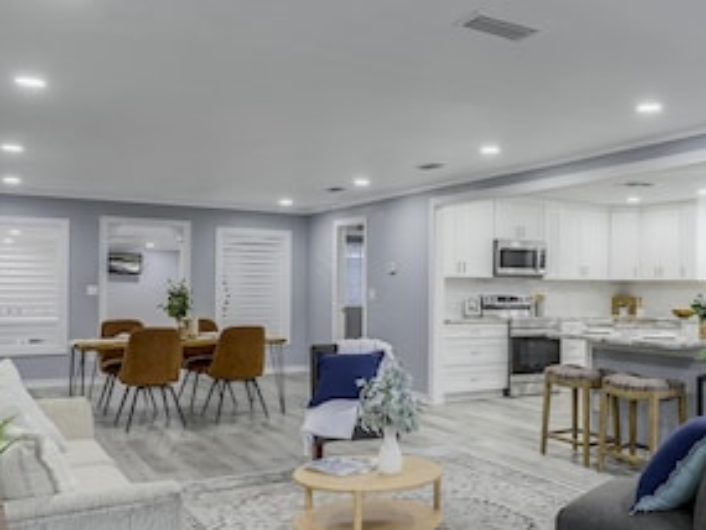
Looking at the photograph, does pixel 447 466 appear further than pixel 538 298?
No

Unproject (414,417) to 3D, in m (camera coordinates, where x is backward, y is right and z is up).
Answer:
(-3.54, 0.31, -0.73)

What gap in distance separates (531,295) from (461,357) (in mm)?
1528

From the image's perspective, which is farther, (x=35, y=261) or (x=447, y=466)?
(x=35, y=261)

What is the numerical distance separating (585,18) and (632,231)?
663 cm

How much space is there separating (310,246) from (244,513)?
24.9ft

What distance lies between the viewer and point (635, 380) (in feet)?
15.8

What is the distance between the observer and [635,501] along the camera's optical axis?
267 centimetres

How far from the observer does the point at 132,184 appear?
921 cm

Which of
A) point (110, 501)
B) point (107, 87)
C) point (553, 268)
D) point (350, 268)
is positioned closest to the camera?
point (110, 501)

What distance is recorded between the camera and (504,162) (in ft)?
21.9

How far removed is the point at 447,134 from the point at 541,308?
4361 mm

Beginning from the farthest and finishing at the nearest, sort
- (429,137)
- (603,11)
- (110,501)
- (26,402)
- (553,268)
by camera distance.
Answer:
(553,268)
(429,137)
(26,402)
(603,11)
(110,501)

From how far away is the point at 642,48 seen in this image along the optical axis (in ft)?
11.2

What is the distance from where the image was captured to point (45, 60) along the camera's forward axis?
13.9ft

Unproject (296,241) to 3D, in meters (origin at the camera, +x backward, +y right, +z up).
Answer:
(-11.57, -0.78, 0.34)

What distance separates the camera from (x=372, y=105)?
15.8ft

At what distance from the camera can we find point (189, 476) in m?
5.10

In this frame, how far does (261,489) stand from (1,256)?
6635 millimetres

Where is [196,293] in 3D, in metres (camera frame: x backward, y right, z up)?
(-10.90, -2.09, -0.41)

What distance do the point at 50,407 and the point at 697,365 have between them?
13.4 ft

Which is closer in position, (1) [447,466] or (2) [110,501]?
(2) [110,501]

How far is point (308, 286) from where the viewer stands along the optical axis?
38.2ft
